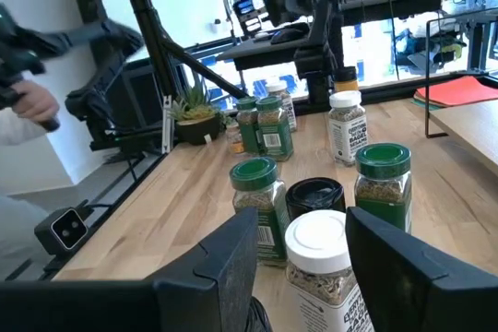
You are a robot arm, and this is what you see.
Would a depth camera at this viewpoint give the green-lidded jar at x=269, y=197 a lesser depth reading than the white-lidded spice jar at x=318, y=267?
No
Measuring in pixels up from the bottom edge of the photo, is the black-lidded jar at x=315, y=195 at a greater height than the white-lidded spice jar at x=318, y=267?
Yes
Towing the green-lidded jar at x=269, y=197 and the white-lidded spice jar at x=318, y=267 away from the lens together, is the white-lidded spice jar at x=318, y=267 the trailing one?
Yes
